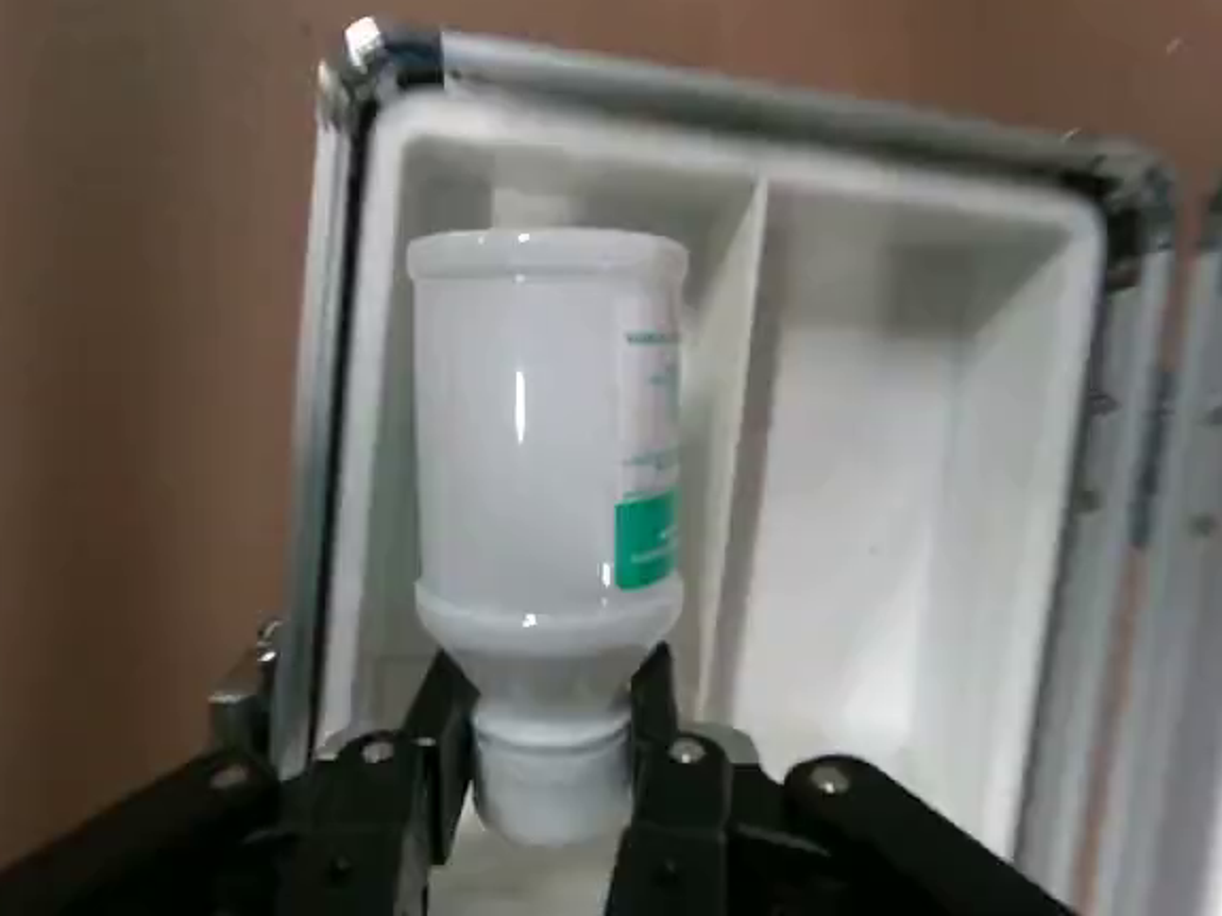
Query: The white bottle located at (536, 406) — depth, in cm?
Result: 12.3 cm
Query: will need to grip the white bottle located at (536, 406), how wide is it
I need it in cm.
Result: 4.3 cm
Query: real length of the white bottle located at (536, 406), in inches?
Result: 3.9 in
